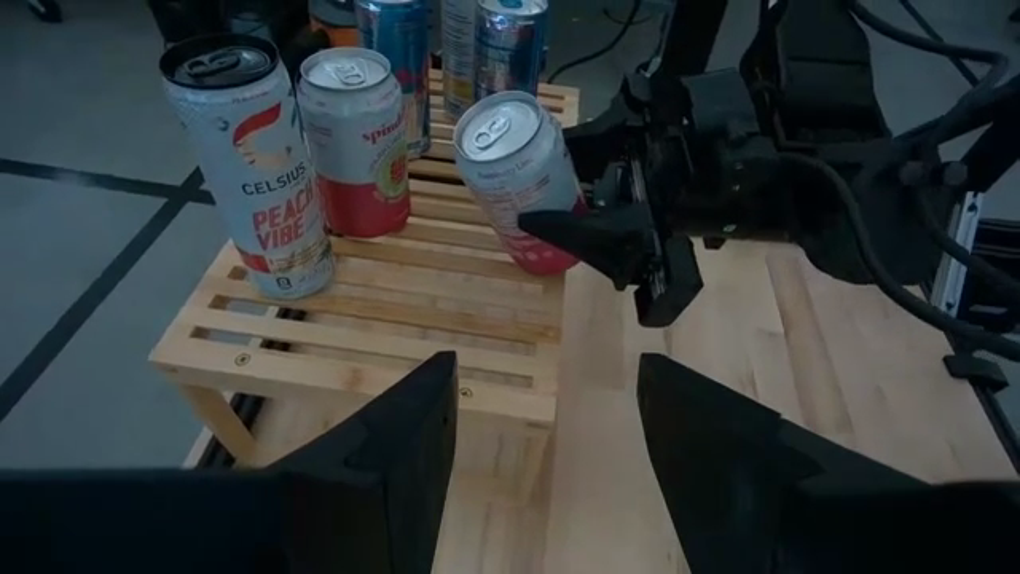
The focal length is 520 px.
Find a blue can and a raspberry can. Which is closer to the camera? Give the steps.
Blue can: at (515, 62), depth ≈ 39.2 cm
Raspberry can: at (348, 88), depth ≈ 31.0 cm
Compare the depths: 31.0 < 39.2
Closer to the camera: raspberry can
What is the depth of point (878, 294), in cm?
63.3
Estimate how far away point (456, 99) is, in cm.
47.4
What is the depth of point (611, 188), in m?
0.362
